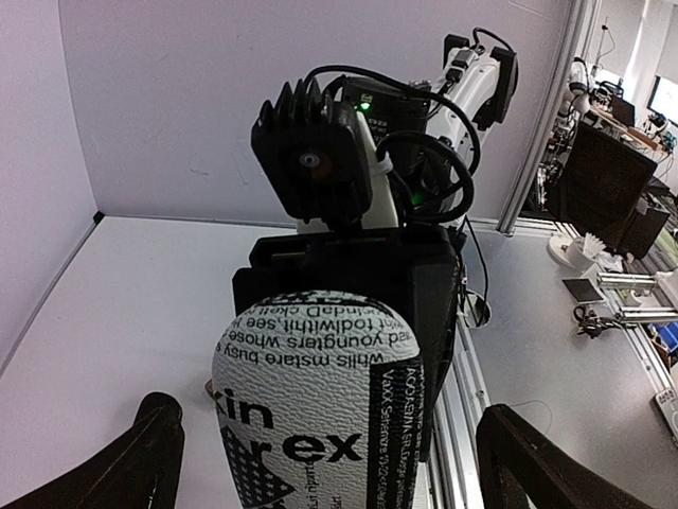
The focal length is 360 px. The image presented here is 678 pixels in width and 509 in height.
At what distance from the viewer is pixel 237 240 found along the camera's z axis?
766 millimetres

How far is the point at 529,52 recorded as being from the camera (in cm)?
59.1

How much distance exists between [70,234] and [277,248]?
0.772 m

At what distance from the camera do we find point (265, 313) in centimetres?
9.0

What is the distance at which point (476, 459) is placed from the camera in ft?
1.373

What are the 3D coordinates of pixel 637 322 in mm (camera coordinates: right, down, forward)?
(742, 180, 638)

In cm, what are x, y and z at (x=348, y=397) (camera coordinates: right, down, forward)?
(0.5, 3.6, 8.2)

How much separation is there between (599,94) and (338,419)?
3.762 metres

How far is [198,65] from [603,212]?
209.7 centimetres

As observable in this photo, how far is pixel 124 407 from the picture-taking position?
44.2cm

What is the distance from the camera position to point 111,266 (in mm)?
661

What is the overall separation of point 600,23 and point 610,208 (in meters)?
2.500

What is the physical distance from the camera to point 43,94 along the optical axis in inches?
20.81

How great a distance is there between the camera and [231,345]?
0.089m

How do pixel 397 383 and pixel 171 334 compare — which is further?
pixel 171 334

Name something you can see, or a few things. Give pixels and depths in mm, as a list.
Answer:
- case (319, 415): 82 mm

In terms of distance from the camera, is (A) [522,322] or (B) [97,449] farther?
(A) [522,322]

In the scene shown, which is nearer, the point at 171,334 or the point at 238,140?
the point at 171,334
